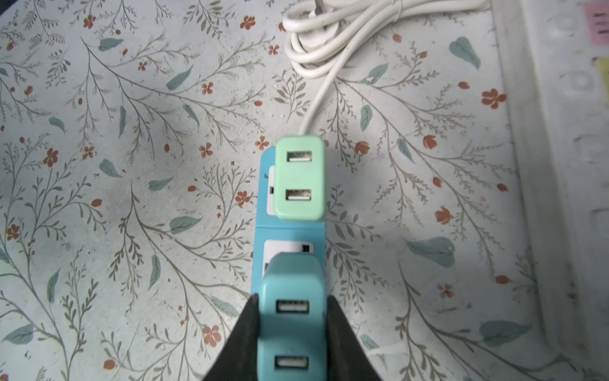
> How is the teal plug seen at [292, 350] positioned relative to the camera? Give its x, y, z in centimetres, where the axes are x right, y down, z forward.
(0.0, 5.6, 7.7)
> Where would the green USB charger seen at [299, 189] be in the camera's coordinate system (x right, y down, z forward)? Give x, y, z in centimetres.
(0.3, 0.2, 10.5)
